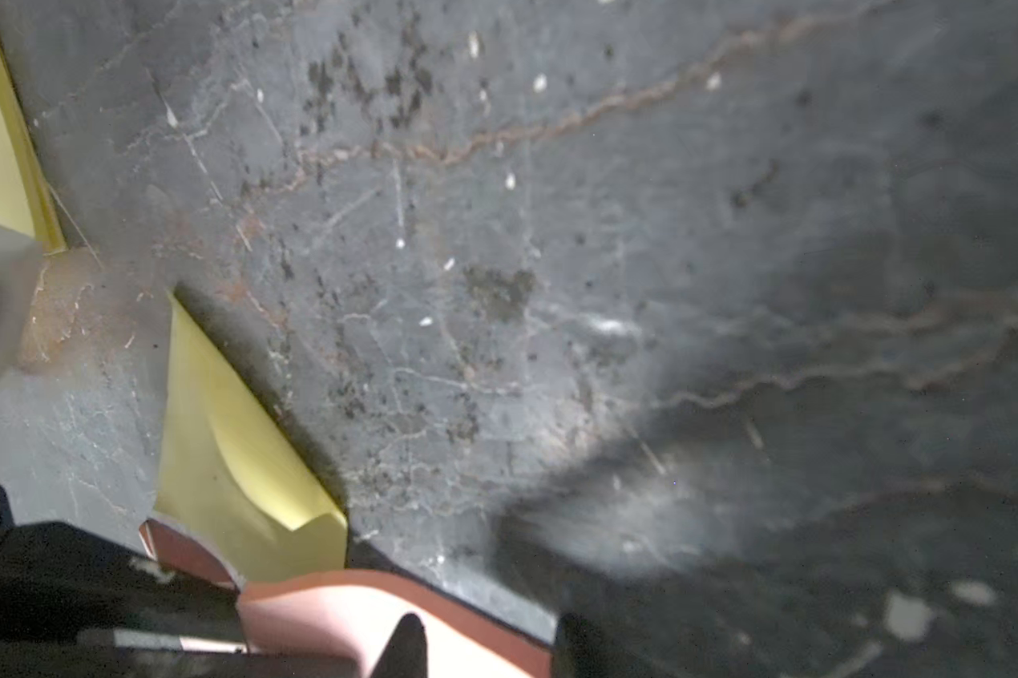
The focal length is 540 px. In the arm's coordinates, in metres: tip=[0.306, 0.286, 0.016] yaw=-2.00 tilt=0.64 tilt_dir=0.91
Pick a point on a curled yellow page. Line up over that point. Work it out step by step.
Curled yellow page: at (245, 466)
Going straight down, the gripper lands at: (525, 607)
Offset right in the image: about -0.085 m
Offset up in the image: about 0.001 m
Image right, in the arm's axes = (cos(yaw), sin(yaw)) = (cos(-2.00), sin(-2.00)) = (-0.416, -0.909)
Image up, in the arm's axes = (-sin(yaw), cos(yaw)) = (0.909, -0.416)
Move = offset right * image right + offset up * image up = -0.085 * (-0.416, -0.909) + 0.001 * (0.909, -0.416) = (0.036, 0.077) m
Target = tip + move = (0.306, 0.286) + (0.036, 0.077) = (0.342, 0.363) m
Distance to move = sqrt(0.036^2 + 0.077^2) = 0.085 m
Lined up already (within 0.02 m)? 0.085 >= 0.02, so no
